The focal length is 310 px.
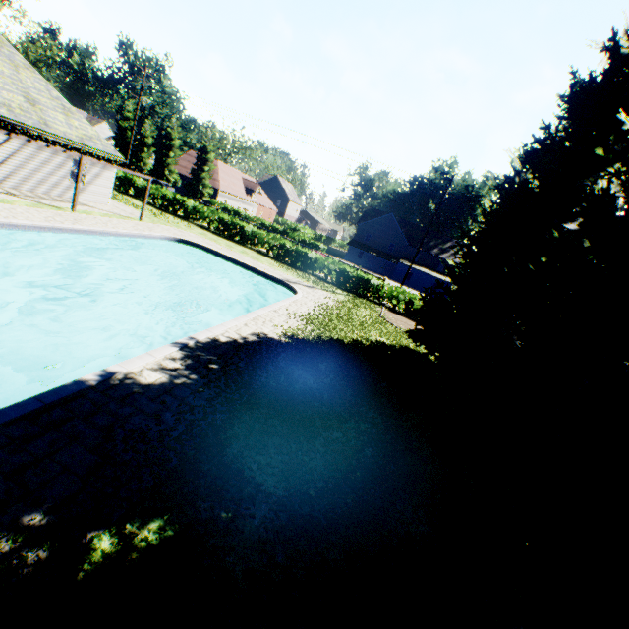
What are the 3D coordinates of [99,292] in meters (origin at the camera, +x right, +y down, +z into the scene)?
(-10.58, -1.09, 15.49)

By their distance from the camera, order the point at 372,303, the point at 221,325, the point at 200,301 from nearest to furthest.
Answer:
the point at 221,325, the point at 200,301, the point at 372,303

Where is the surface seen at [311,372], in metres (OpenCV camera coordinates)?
(-0.11, 1.86, 10.02)

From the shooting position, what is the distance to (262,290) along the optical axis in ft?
71.6

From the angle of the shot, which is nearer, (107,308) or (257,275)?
(107,308)

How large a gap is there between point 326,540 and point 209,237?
2543 cm

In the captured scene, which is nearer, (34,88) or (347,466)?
(347,466)

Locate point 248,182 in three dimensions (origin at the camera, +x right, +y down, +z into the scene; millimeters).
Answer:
(-13085, -26073, 62031)

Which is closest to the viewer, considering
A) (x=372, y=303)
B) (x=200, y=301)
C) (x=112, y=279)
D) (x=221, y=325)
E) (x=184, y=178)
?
(x=221, y=325)

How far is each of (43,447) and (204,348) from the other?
455cm

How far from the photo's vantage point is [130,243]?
1828 centimetres

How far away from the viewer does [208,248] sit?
2220 cm

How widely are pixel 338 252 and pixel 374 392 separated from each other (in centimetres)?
6632

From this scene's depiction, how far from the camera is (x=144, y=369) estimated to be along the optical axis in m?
7.08

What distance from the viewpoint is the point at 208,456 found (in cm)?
545

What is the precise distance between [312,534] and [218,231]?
29.1 meters

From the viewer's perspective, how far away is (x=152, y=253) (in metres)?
20.3

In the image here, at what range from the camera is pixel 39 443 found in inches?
181

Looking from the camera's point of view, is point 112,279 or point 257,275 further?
point 257,275

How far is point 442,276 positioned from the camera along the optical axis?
56.7 metres

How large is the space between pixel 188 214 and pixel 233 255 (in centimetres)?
1101

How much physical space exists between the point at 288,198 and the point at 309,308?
68.5m

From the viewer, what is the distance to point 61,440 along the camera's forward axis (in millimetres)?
4754
